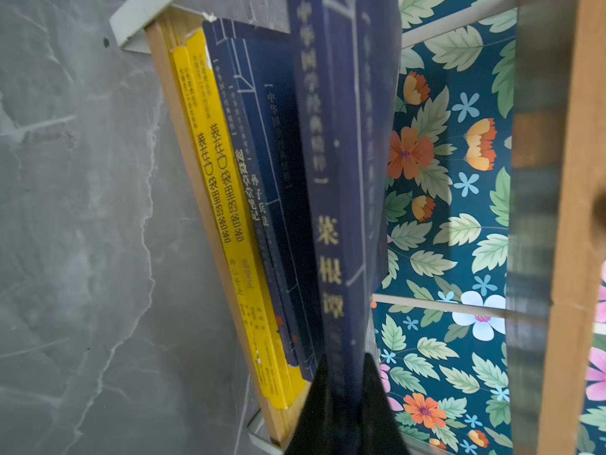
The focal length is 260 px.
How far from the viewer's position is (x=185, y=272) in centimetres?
19.2

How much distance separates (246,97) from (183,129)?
0.05 m

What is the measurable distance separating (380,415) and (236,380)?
0.20 meters

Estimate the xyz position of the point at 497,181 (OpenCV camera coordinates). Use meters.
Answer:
(0.257, -0.056, 0.304)

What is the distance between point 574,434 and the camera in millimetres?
81

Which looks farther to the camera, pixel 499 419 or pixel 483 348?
pixel 499 419

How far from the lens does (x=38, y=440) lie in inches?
5.64

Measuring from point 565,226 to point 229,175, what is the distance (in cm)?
13.8

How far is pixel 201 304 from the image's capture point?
0.663 feet

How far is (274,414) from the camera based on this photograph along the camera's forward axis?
21.0cm

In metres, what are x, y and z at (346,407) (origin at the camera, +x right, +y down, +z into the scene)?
(0.012, 0.046, 0.072)

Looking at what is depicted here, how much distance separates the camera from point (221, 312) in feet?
0.71

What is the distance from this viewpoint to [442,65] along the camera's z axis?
297 millimetres

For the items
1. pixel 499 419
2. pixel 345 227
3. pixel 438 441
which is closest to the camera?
pixel 345 227

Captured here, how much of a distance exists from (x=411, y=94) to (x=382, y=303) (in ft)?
1.11

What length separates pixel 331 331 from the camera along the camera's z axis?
0.07 meters

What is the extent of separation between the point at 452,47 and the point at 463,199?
18.3 cm

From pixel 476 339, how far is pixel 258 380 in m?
0.38

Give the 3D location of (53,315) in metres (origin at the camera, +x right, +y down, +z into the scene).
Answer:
(-0.115, 0.038, 0.144)

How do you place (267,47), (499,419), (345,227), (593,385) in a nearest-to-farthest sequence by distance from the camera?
(345,227)
(267,47)
(593,385)
(499,419)

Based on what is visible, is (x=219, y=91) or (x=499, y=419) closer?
(x=219, y=91)

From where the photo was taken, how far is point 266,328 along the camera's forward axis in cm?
16.3

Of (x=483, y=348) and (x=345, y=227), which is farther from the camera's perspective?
(x=483, y=348)
